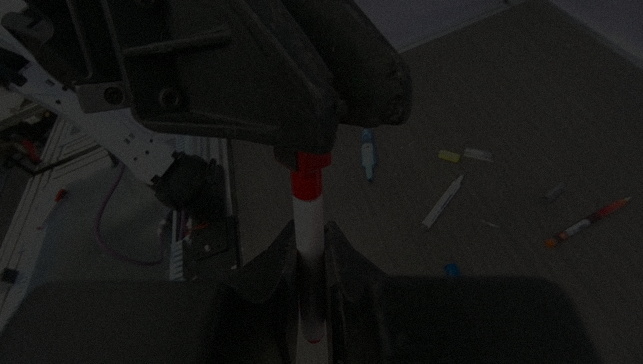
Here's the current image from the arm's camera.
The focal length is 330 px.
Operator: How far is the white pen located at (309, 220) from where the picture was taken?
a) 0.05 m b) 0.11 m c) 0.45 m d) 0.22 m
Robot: b
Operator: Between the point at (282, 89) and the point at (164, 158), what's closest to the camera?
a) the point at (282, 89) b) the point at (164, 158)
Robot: a
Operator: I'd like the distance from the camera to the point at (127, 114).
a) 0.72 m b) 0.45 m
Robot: b
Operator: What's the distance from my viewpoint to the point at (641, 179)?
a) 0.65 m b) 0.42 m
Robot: b
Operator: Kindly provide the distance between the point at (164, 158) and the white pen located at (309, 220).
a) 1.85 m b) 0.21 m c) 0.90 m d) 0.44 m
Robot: d
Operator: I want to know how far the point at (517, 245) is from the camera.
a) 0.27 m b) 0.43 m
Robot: b
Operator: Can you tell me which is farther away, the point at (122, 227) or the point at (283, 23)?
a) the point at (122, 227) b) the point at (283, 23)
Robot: a
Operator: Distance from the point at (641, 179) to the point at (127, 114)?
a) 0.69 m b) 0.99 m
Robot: a
